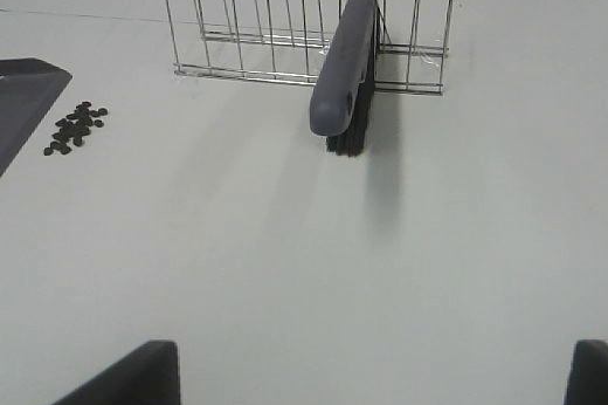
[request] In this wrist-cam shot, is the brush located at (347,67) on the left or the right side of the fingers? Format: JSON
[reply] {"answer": "left"}
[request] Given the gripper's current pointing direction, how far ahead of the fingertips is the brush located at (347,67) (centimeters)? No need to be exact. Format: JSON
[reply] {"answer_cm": 35}
